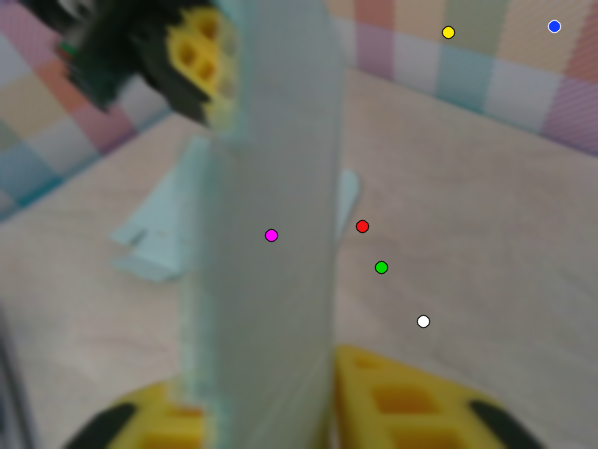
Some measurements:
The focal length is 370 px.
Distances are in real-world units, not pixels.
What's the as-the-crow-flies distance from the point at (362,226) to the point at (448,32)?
Around 12.7 inches
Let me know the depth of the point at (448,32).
Around 21.0 inches
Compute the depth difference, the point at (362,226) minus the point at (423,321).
Around 3.5 inches
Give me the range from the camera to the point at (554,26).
Around 17.0 inches
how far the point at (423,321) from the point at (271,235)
Around 14.5 inches
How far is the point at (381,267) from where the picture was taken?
Around 17.1 inches
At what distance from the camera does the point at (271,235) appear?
Around 2.3 inches
